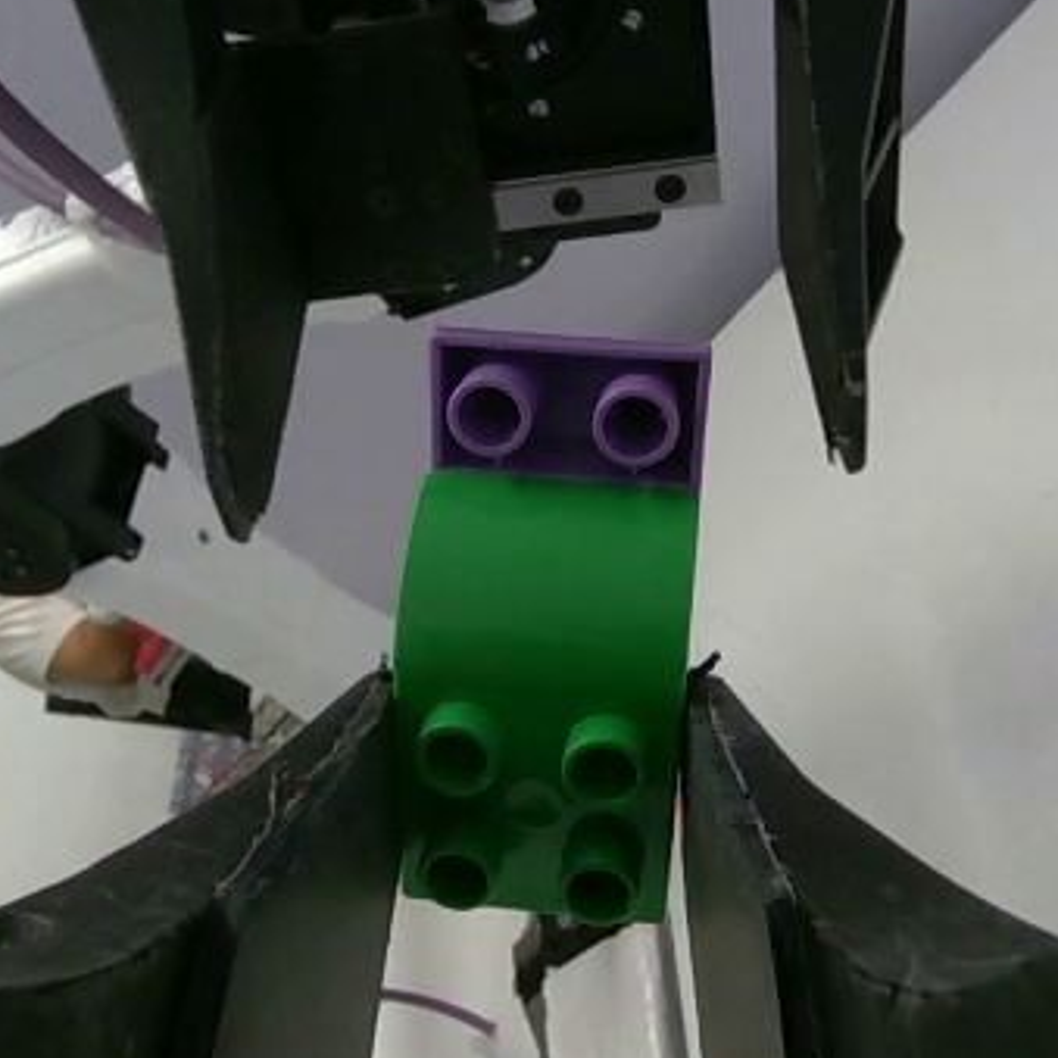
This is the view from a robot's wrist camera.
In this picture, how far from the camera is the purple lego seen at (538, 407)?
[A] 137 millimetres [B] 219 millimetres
A
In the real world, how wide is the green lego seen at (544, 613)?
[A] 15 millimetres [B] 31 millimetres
B
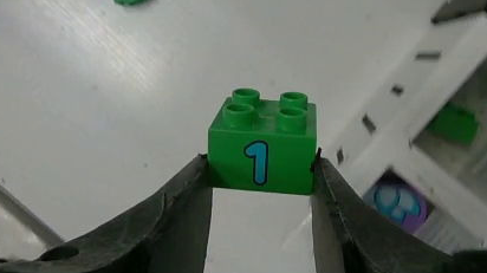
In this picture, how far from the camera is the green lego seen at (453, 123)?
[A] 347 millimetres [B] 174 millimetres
A
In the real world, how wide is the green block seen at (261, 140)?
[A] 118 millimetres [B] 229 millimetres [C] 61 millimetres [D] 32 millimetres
D
